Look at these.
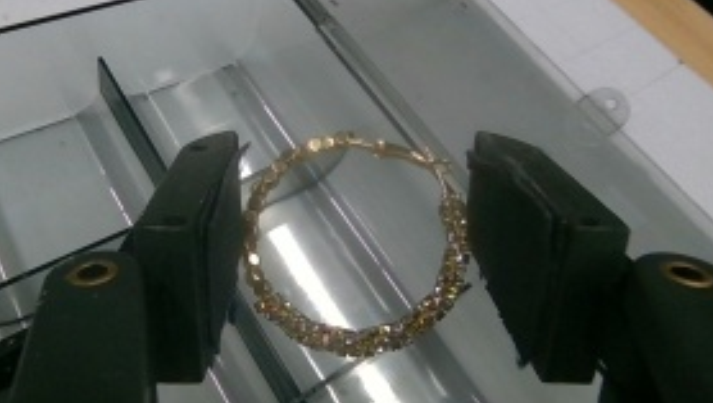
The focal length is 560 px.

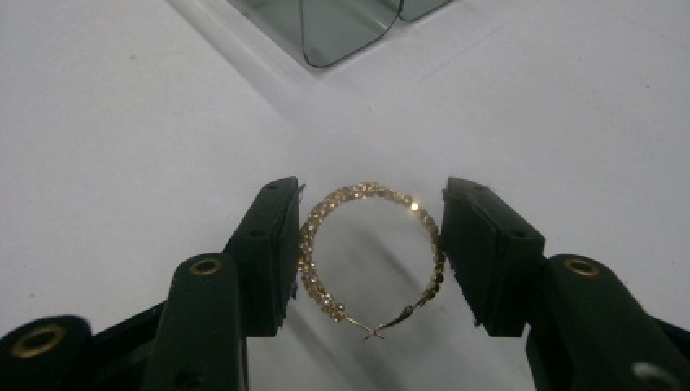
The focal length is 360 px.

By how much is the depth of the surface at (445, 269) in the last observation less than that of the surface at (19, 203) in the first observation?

0.042 m.

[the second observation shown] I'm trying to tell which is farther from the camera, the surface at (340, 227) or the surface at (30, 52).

The surface at (30, 52).

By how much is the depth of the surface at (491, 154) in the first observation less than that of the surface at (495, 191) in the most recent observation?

0.045 m.

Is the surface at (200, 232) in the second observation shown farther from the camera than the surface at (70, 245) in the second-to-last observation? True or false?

False.

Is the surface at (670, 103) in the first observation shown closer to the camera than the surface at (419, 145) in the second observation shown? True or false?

False.

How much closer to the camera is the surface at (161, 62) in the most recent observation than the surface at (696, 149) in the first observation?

0.091 m.

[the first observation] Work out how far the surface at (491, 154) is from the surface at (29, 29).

0.126 m.

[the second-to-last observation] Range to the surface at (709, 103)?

0.281 m.

